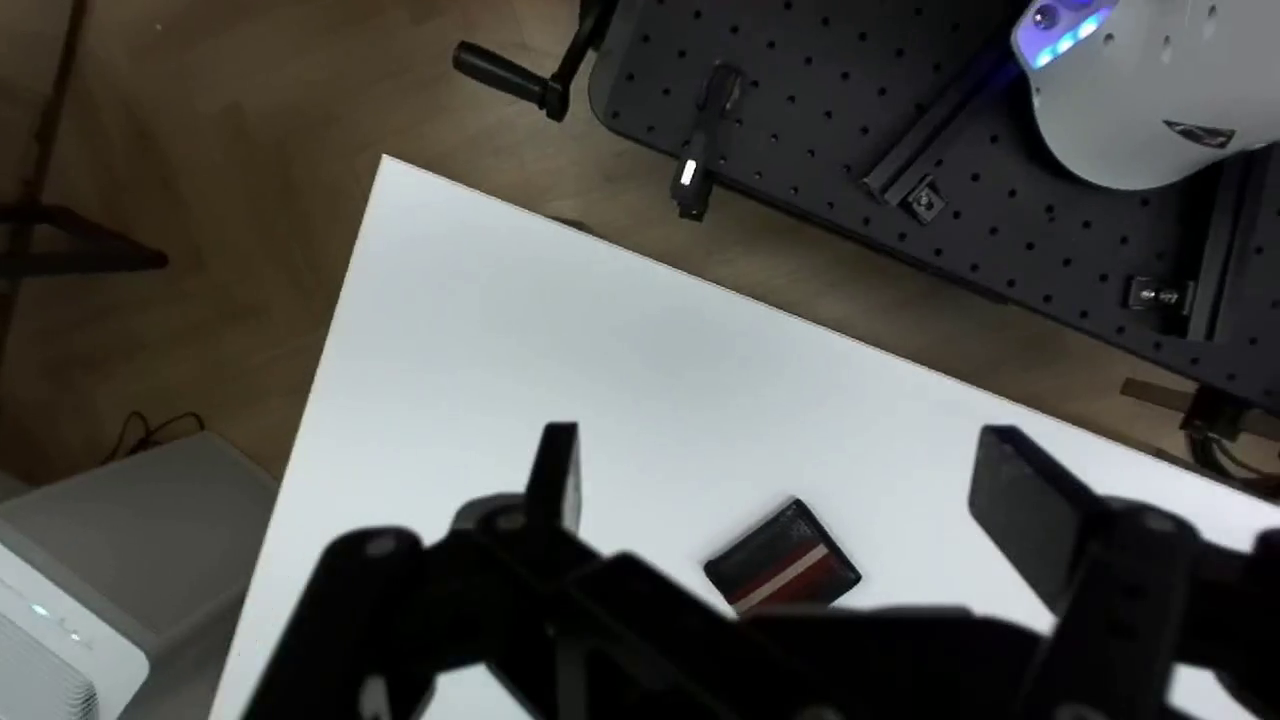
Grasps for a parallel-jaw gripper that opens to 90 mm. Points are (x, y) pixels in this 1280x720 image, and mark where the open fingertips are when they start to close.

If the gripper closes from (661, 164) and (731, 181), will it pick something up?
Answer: Yes

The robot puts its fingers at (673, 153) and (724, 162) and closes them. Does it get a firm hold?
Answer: Yes

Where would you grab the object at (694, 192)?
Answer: [[657, 147], [741, 165]]

